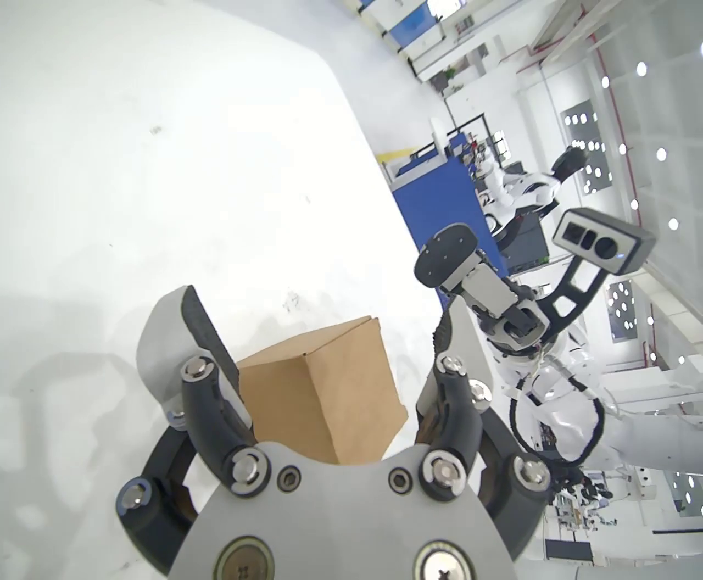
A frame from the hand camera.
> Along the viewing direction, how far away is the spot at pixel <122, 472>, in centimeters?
12.2 centimeters
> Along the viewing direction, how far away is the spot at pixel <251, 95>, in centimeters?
27.9 centimeters
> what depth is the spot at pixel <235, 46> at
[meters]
0.279 meters
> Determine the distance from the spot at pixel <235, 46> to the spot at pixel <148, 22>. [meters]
0.107 meters
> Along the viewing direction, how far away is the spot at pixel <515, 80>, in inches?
236.7 inches
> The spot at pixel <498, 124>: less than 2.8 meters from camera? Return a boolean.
false
